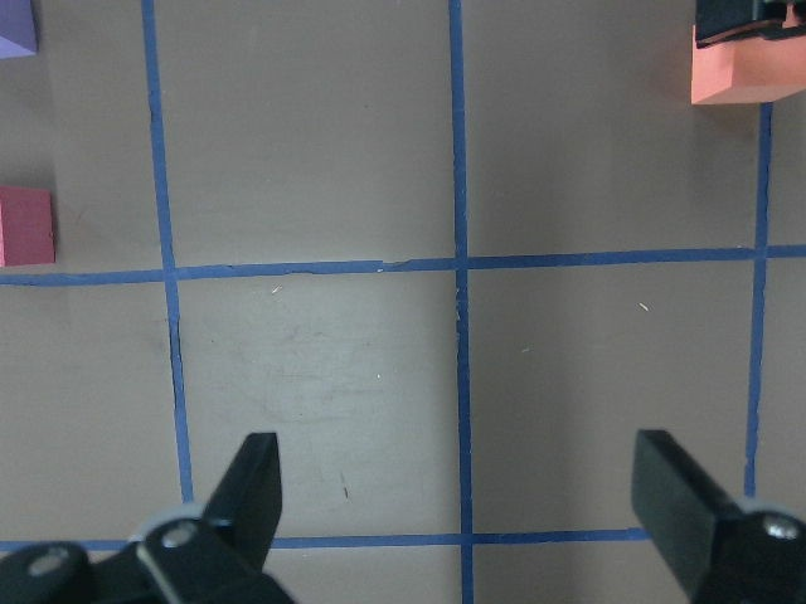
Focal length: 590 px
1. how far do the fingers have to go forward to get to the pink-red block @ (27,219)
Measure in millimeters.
303 mm.
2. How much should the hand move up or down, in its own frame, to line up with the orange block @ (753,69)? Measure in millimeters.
Up by 142 mm.
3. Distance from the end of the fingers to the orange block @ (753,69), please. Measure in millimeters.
378 mm.
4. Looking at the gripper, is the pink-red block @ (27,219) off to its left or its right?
Left.
